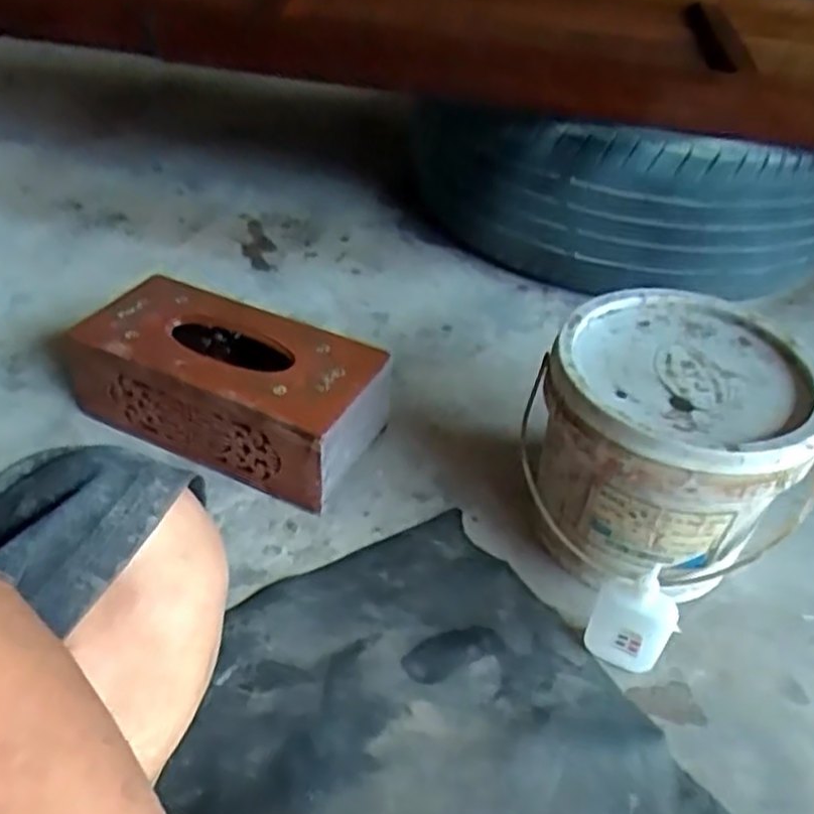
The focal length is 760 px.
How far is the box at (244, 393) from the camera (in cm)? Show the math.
Edges: (71, 326), (365, 450)
Actual span ~ 28.7 cm
Span in the image = sqrt((365 - 71)**2 + (450 - 326)**2) = 319 px
Depth = focal length * actual span / span in the image = 760 * 28.7 / 319 = 68.4 cm
